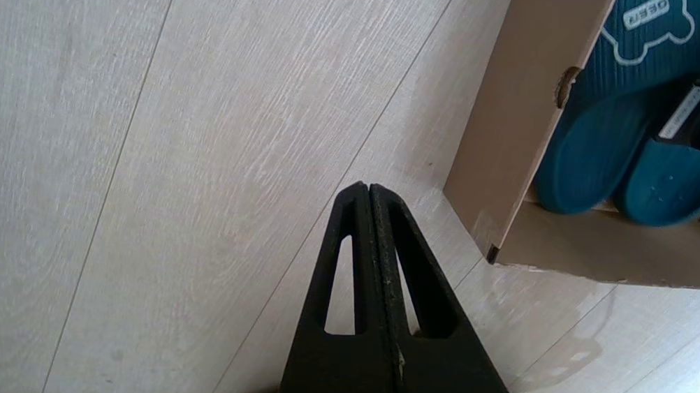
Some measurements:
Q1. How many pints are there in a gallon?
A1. Eight pints

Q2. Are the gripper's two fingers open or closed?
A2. Closed

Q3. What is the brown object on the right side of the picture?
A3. It is a cardboard box with some blue items inside.

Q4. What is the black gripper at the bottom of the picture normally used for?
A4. It is used for grasping and picking up objects.

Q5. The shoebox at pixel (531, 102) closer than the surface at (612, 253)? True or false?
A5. true

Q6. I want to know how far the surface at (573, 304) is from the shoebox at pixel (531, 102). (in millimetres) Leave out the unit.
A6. 370

